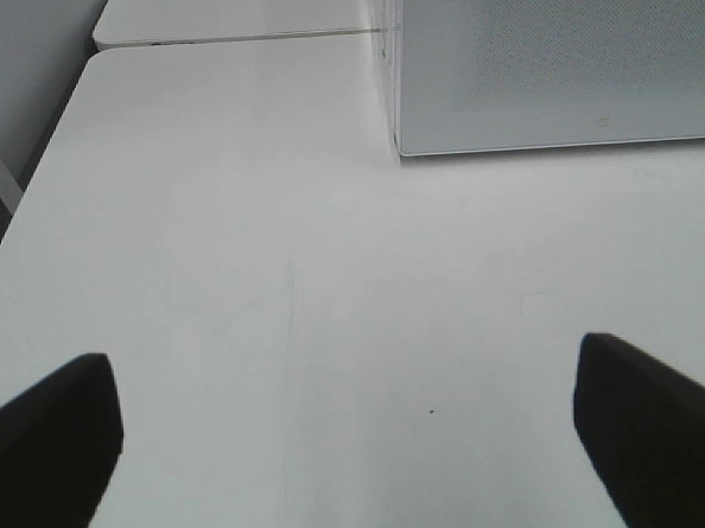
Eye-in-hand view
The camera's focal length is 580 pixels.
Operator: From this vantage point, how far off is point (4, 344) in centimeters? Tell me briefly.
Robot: I'd say 43.6 cm.
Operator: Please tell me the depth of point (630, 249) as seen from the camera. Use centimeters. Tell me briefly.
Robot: Roughly 45.6 cm from the viewpoint.
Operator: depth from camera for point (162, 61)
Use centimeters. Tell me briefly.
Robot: Close to 66.5 cm.
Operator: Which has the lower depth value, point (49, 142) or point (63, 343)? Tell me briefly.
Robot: Point (63, 343) is nearer.
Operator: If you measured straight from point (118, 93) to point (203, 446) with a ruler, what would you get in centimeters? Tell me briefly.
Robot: approx 42.2 cm
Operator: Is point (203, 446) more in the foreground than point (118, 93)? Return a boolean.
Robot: True
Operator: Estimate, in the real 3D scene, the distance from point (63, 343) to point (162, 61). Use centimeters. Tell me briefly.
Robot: Roughly 37.1 cm in a straight line.
